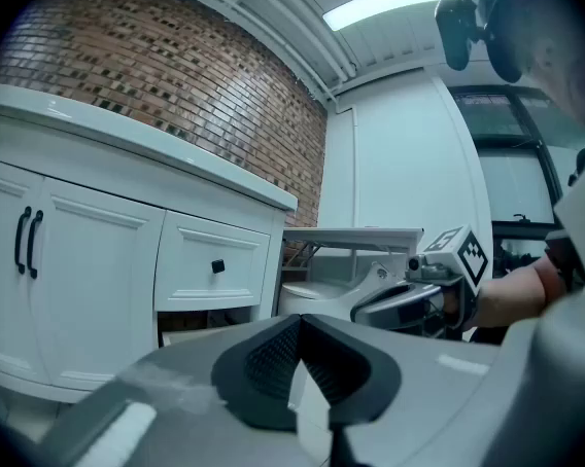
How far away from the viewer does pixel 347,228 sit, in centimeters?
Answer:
About 59 cm.
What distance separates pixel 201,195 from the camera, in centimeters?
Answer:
About 33 cm.
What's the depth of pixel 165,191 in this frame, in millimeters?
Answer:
About 273 mm.
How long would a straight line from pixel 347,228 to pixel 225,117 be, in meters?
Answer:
About 0.94 m.
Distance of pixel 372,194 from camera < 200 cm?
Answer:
Yep.
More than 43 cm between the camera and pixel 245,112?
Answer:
Yep.
